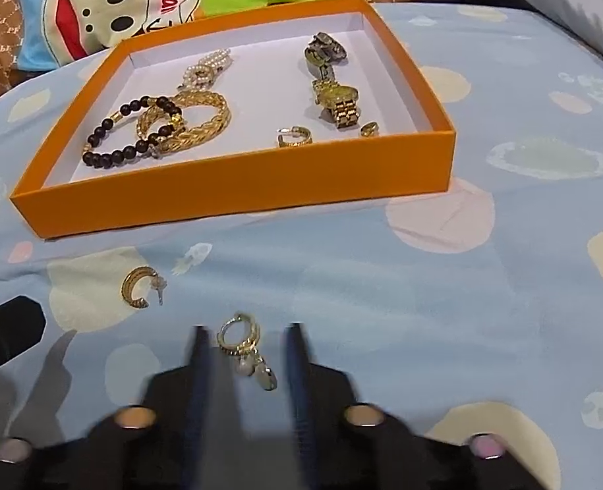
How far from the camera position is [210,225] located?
0.173m

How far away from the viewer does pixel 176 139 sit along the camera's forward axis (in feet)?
0.707

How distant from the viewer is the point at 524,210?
6.19 inches

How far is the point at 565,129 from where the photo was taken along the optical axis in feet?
0.622

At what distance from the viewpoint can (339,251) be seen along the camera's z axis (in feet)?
0.509

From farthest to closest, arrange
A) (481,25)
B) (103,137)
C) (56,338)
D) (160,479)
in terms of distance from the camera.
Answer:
1. (481,25)
2. (103,137)
3. (56,338)
4. (160,479)

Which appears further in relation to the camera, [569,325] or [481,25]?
[481,25]

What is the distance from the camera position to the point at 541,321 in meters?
0.125

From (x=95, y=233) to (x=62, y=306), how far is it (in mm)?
43

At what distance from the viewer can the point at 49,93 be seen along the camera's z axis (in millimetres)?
325

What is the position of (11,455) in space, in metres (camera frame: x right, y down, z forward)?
(-0.054, 0.041, 0.056)

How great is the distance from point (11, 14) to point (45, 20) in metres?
0.094

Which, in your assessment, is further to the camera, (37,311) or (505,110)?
(505,110)

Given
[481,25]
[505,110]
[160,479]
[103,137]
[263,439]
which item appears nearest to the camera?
[160,479]

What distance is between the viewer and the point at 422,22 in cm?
30.4

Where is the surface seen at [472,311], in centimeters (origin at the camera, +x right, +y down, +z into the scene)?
(6.0, 2.3, 13.2)

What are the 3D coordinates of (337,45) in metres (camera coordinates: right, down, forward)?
(0.027, -0.133, 0.250)

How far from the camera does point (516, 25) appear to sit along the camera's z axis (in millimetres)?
293

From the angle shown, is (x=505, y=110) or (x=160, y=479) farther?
(x=505, y=110)

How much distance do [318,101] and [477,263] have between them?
122 millimetres

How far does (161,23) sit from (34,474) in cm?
44.4

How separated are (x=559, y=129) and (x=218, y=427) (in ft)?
0.730

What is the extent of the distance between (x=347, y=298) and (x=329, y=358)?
0.078 feet
